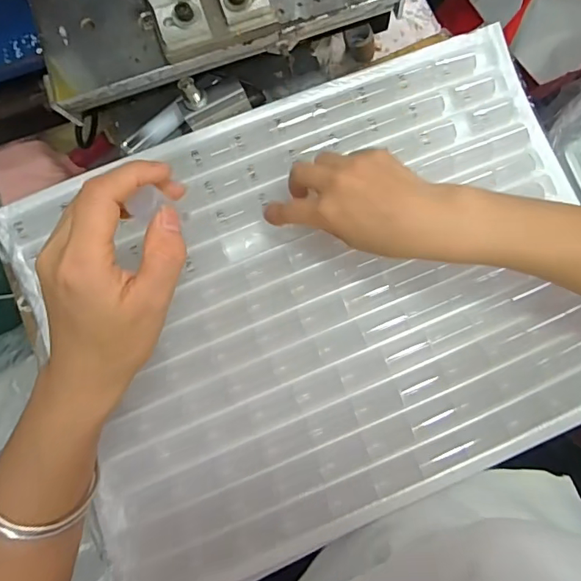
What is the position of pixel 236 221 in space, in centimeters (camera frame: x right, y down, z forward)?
(-4.5, -6.1, 41.0)

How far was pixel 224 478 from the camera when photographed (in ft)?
1.290

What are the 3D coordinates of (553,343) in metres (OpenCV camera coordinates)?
(0.215, 0.043, 0.372)

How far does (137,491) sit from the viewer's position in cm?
40.3

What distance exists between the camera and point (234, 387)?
396mm

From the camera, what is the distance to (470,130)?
1.286 feet

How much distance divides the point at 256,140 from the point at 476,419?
11.47 inches

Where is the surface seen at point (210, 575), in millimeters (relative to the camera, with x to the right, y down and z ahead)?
(-56, 207, 391)

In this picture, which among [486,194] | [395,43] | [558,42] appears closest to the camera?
[486,194]

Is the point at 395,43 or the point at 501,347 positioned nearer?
the point at 501,347

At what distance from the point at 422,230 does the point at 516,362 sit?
0.538 feet

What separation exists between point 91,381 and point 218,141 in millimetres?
222

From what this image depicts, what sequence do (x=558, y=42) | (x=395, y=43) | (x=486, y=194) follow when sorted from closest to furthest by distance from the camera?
(x=486, y=194) → (x=395, y=43) → (x=558, y=42)

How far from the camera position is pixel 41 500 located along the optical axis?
0.944 ft

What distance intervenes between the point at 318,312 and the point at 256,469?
0.419ft

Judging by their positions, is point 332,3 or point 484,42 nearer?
point 332,3

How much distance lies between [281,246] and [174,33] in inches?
7.10

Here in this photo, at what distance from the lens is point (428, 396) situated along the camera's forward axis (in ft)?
1.253

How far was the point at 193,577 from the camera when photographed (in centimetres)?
39.3

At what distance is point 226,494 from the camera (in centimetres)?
39.3

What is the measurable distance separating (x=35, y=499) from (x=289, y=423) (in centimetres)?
17.1

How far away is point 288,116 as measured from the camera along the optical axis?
390 mm

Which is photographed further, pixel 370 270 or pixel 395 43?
pixel 395 43
